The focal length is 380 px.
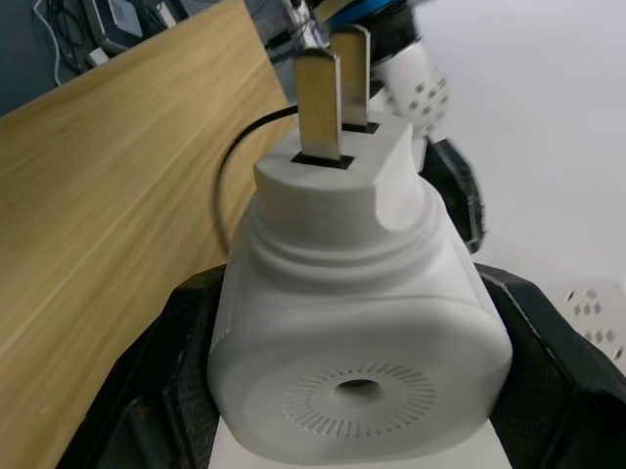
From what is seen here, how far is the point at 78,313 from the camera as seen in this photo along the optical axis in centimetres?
25.1

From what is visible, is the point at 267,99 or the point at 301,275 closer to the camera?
the point at 301,275

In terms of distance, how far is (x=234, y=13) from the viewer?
521mm

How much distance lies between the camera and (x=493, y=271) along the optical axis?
82 mm

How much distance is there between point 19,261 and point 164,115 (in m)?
0.19

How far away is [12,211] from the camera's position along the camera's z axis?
223 mm

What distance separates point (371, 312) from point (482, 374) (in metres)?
0.03

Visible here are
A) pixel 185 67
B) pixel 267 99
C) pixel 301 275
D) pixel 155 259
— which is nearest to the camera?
pixel 301 275

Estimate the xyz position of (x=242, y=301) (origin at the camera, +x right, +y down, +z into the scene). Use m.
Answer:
(-0.012, 0.012, 0.067)

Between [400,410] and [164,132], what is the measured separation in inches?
13.41

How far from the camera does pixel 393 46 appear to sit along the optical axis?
259mm

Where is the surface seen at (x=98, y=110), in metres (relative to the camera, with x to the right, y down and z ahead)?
(-0.164, -0.094, 0.289)

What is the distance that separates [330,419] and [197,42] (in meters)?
0.45

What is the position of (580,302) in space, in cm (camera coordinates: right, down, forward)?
(20.0, 5.2, 28.2)

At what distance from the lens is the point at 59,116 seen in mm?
259

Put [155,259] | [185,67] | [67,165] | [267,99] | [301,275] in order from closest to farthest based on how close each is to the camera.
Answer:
[301,275], [67,165], [155,259], [185,67], [267,99]

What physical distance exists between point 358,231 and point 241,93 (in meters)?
0.49

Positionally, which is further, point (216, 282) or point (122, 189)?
point (122, 189)

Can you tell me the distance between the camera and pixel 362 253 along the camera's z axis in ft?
0.20

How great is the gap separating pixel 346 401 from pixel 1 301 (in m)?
0.23

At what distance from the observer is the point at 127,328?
11.12 inches

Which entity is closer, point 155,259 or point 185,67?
point 155,259

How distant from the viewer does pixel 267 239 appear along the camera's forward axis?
0.07m
